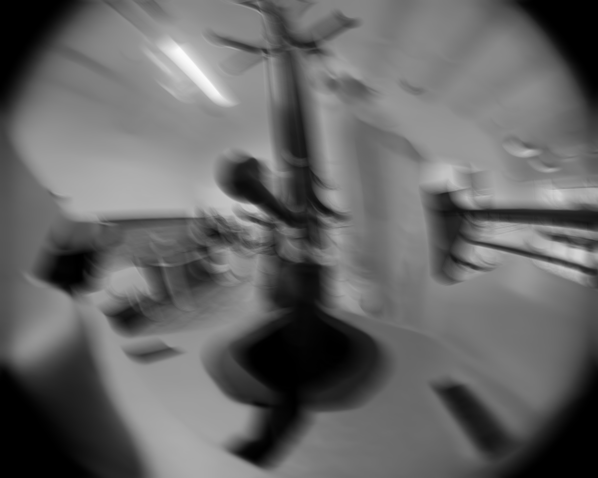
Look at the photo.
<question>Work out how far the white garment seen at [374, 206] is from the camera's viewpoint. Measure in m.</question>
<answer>0.22</answer>
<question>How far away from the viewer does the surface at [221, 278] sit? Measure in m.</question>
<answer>2.47</answer>
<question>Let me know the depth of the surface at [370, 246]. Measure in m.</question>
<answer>0.22</answer>
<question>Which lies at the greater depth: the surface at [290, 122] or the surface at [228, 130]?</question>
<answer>surface at [228, 130]</answer>
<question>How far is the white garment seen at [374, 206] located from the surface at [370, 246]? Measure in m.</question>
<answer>0.07</answer>
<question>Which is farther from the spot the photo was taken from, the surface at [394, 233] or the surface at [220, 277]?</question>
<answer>surface at [220, 277]</answer>
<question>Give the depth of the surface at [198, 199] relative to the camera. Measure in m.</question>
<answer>2.79</answer>
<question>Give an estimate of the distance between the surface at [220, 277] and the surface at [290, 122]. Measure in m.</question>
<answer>3.20</answer>
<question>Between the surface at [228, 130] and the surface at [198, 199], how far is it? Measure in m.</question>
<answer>1.72</answer>
